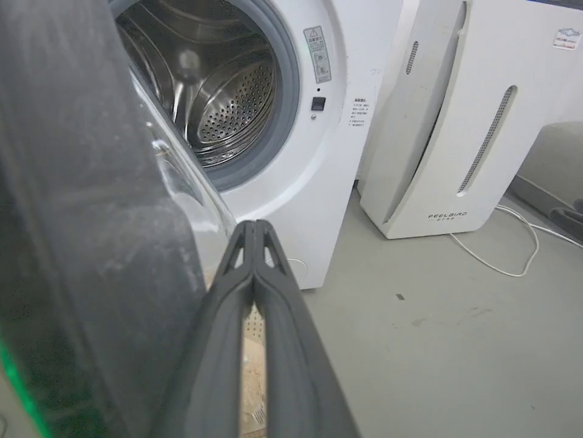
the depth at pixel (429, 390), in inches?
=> 24.8 in
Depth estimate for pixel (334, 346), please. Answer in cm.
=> 67.9 cm
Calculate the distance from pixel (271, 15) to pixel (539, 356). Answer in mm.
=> 924 mm
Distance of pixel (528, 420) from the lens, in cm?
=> 60.7 cm
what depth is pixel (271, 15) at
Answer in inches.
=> 15.7 in
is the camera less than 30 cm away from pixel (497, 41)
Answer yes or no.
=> no
